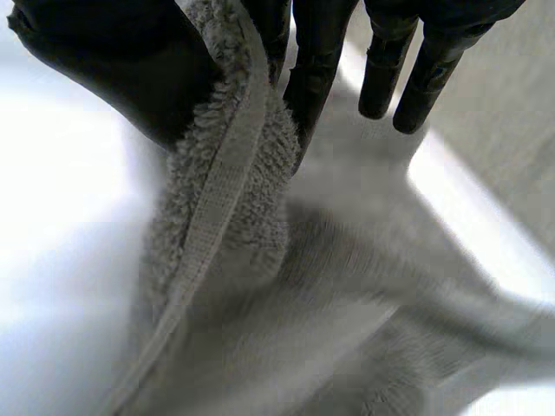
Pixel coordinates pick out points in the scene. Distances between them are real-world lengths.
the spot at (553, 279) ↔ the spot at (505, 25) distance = 45.4cm
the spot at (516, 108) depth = 60.0cm
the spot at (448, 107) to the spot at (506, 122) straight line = 11.2cm
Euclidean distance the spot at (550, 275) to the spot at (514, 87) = 33.0cm
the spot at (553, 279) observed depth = 50.6cm
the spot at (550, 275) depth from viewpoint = 51.1cm
